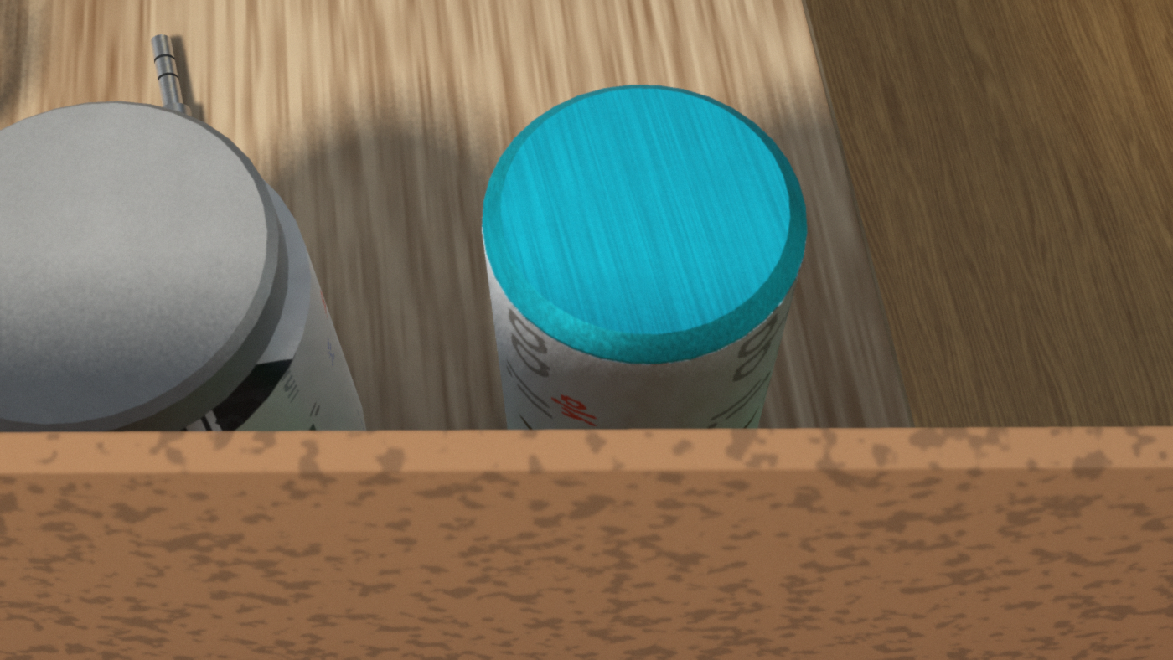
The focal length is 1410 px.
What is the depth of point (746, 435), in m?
0.154
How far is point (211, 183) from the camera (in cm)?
29.6
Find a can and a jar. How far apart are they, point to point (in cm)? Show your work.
Can: pixel (641, 263), depth ≈ 27.7 cm
Jar: pixel (156, 284), depth ≈ 28.5 cm
Difference in the image plane ≈ 9.8 cm
Depth difference = 28.5 - 27.7 = 0.8 cm
Total distance = sqrt(difference in the image plane^2 + depth difference^2) = sqrt(9.8^2 + 0.8^2) = 9.8 cm
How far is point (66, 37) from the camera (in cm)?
45.6
